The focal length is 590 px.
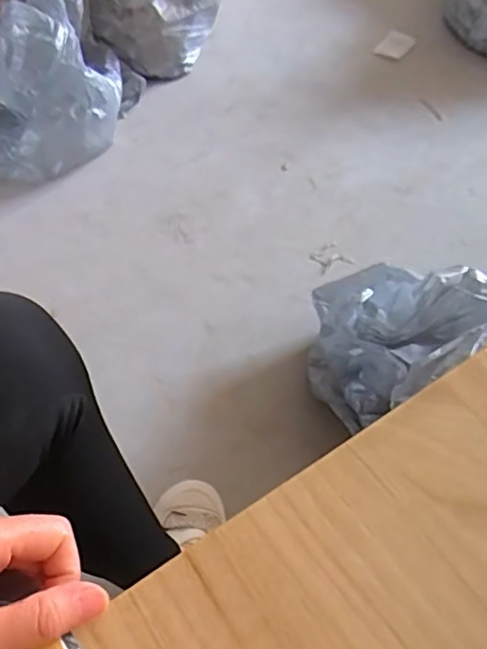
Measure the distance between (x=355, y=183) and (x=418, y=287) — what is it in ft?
1.59

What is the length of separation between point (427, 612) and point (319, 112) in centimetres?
117.5

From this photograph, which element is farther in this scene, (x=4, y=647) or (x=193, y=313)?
(x=193, y=313)

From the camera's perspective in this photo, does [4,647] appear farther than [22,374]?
No

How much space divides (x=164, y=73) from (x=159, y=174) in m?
0.27

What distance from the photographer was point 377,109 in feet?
4.37

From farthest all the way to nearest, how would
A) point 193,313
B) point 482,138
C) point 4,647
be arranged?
point 482,138 → point 193,313 → point 4,647

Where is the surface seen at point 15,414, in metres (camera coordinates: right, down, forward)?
(-0.133, 0.053, 0.319)

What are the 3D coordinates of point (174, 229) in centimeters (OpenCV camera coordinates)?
(-13.5, -15.9, 109.4)

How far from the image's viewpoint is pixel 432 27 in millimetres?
1462

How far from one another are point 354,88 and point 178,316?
0.77 metres

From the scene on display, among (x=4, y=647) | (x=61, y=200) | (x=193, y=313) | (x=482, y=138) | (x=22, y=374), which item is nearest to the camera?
(x=4, y=647)

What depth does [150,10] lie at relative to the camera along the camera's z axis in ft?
4.10

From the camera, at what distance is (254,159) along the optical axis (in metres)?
1.20

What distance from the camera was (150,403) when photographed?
2.943 ft

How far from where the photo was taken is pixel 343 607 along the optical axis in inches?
9.79

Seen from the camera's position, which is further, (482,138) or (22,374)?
(482,138)

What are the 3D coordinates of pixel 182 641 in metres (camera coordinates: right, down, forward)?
(-0.026, 0.136, 0.230)

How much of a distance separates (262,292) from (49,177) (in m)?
0.46

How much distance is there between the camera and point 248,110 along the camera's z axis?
50.29 inches

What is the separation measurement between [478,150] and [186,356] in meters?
0.72

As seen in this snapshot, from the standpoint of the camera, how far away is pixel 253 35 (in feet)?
4.87

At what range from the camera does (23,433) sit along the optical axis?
318 mm
